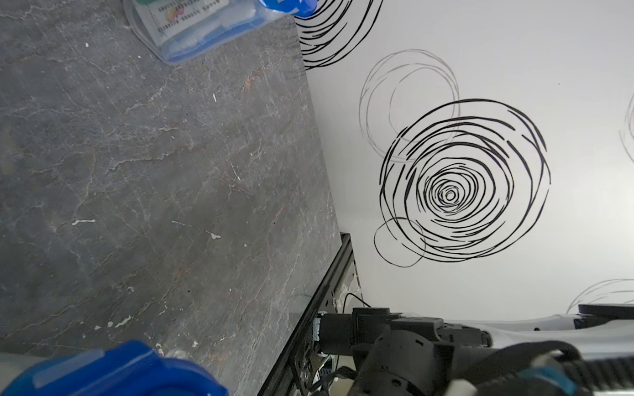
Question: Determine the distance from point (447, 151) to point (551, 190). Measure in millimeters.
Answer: roughly 196 millimeters

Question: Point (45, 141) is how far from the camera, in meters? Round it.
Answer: Roughly 0.18 meters from the viewpoint.

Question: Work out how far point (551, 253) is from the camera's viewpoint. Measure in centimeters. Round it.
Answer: Approximately 67 centimeters.

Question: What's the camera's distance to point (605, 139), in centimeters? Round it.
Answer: Estimated at 60 centimeters.

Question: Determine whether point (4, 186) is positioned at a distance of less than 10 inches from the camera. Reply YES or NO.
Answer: YES

